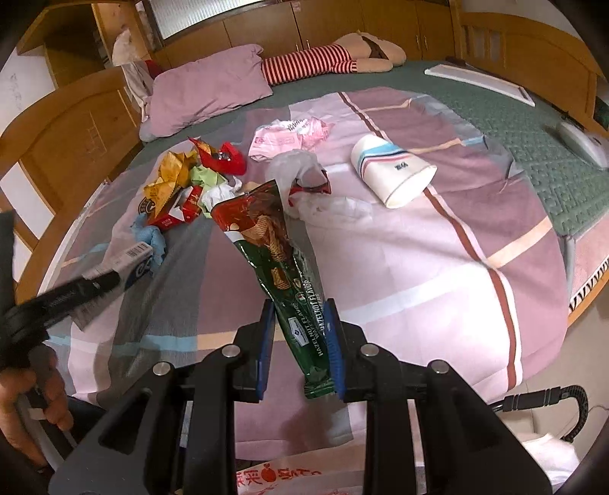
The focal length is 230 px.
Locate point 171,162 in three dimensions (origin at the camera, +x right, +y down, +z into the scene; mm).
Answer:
(-188, -122, 285)

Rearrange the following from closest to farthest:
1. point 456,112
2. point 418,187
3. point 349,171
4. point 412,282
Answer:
point 412,282, point 418,187, point 349,171, point 456,112

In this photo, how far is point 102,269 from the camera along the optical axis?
177 millimetres

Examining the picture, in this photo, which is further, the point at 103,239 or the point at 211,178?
the point at 103,239

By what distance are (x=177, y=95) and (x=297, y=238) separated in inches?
34.66

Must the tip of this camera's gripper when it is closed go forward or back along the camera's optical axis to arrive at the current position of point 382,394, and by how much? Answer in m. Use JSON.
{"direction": "back", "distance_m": 0.075}

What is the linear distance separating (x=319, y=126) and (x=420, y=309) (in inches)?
10.85

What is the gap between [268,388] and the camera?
0.154 meters

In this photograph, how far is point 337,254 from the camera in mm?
213

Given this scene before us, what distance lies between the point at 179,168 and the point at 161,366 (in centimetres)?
29.7

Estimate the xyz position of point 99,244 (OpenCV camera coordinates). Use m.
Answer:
(-0.418, -0.005, 0.351)

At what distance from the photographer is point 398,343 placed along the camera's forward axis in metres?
0.152

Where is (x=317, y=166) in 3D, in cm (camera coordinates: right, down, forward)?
(1.6, -8.2, 22.9)

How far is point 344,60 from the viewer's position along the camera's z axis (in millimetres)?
759

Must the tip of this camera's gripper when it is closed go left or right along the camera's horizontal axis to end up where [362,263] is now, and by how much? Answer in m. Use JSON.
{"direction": "right", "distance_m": 0.052}

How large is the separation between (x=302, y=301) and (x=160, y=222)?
26.6 cm

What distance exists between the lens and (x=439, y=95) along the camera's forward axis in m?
0.471

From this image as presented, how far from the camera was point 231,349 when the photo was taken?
75mm

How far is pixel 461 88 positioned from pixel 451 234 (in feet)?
2.427

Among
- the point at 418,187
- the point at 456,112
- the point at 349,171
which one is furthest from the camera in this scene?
the point at 456,112

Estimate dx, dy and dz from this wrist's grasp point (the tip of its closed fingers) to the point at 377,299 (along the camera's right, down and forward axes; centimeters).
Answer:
(5.9, 0.5, 4.8)

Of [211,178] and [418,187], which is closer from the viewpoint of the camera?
[418,187]

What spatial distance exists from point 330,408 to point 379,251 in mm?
139

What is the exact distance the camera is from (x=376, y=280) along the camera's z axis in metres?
0.187

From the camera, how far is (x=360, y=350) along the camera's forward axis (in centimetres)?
7.4

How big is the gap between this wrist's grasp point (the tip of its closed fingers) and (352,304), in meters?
0.064
